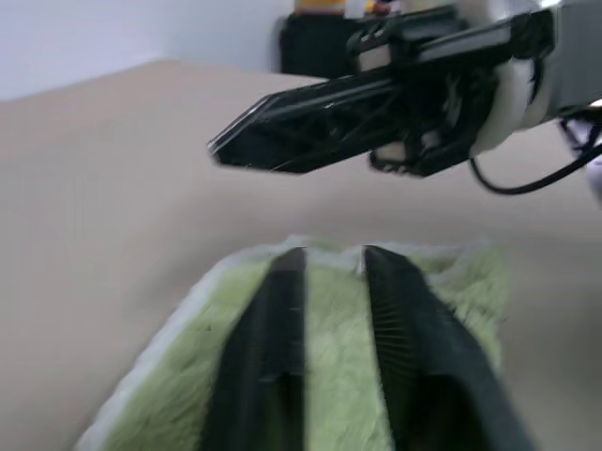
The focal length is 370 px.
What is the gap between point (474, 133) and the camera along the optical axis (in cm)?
15.2

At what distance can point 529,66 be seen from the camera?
0.474 ft

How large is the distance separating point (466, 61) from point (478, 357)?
4.40 inches

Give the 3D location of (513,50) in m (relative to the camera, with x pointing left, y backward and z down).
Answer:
(-0.079, -0.136, -0.066)

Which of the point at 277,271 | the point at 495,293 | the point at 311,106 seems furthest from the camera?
the point at 495,293

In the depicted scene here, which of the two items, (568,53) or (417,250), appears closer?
(568,53)

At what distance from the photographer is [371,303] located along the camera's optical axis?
8.1cm

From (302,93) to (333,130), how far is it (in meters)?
0.017

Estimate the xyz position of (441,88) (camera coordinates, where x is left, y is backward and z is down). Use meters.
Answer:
(-0.053, -0.140, -0.053)

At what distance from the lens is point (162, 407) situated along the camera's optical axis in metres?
0.138

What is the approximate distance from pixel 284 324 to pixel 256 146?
7.6 cm

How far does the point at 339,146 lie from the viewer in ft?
0.448

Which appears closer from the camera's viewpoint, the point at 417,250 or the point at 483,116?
the point at 483,116

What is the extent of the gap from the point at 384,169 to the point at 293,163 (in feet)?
0.161

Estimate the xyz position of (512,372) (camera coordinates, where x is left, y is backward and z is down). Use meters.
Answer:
(-0.102, -0.178, 0.071)

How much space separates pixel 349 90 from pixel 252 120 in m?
0.037

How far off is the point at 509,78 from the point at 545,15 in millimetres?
31

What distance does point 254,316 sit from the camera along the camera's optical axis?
2.81 inches

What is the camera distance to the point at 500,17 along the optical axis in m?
0.133

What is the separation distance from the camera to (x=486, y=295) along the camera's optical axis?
216mm

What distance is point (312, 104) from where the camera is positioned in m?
0.128

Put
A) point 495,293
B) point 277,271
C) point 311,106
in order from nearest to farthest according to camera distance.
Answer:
point 277,271 < point 311,106 < point 495,293

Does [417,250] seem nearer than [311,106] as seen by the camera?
No
